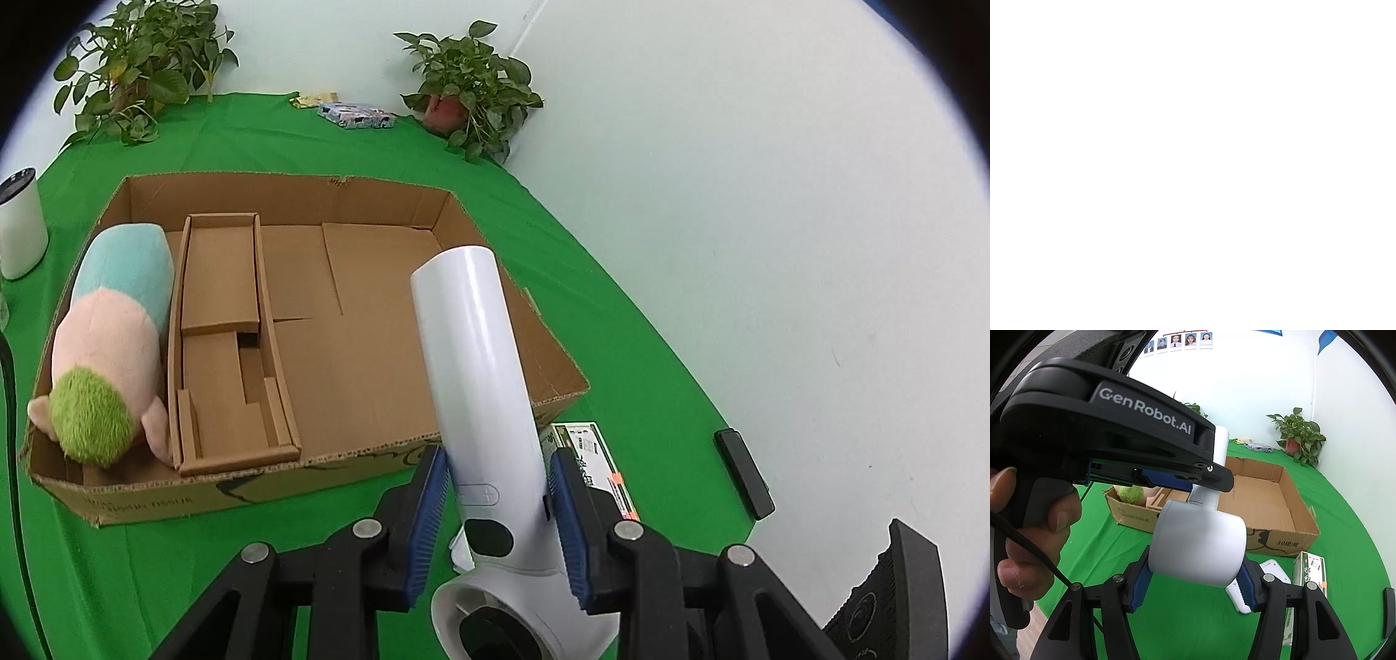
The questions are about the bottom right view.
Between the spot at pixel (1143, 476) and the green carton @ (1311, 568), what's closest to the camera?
The spot at pixel (1143, 476), I think.
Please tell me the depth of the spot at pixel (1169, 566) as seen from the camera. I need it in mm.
Somewhere near 95 mm.
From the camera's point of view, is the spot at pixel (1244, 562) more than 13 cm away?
no
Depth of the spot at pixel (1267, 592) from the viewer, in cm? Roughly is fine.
Somewhere near 7 cm.
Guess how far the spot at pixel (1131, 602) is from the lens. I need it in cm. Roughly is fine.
6 cm, roughly.
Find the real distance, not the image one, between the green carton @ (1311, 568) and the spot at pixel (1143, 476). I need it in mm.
Around 300 mm, point to point.
